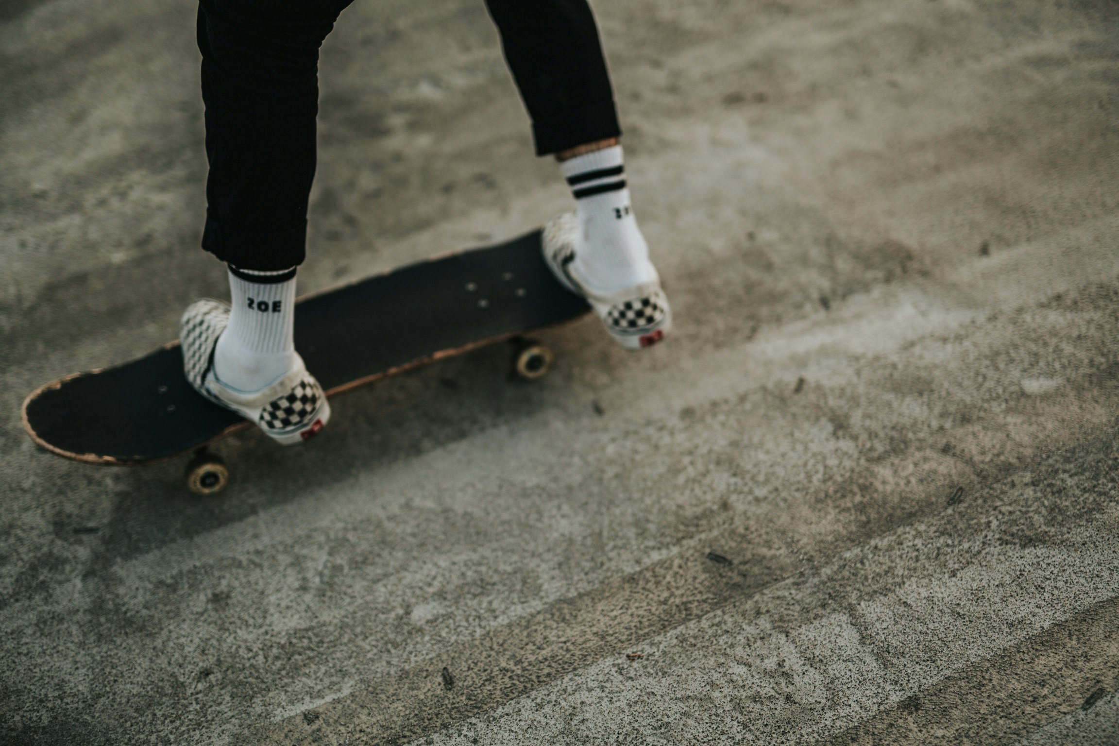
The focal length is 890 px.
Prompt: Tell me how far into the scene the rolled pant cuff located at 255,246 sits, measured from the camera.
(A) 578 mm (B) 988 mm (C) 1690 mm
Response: B

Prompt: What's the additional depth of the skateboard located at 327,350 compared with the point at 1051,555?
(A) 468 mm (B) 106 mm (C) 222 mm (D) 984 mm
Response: C

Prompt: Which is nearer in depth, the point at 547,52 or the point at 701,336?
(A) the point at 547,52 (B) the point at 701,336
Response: A

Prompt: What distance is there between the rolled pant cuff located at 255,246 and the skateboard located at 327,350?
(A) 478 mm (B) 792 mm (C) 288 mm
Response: C

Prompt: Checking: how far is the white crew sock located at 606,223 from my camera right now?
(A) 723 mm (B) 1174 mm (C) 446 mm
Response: B

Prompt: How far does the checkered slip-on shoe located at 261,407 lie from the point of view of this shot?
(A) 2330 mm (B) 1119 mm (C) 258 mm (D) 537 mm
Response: B

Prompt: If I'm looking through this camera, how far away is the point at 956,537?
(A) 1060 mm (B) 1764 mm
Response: A

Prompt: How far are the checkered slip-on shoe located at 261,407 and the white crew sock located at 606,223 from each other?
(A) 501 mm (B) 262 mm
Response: A

